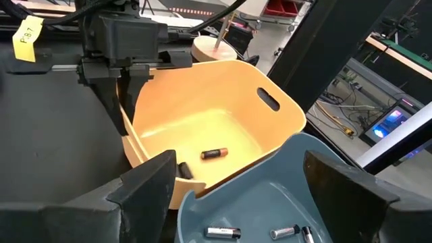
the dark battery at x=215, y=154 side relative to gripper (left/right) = left
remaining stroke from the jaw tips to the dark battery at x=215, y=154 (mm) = 264
